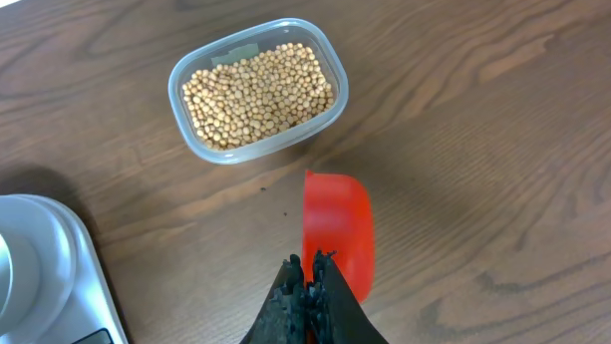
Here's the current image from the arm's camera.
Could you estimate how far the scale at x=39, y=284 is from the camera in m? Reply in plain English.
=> The depth of the scale at x=39, y=284 is 0.275 metres.
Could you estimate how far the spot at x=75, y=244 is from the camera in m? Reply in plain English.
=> The depth of the spot at x=75, y=244 is 0.302 metres.
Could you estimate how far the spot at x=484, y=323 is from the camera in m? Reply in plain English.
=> The depth of the spot at x=484, y=323 is 0.325 metres.
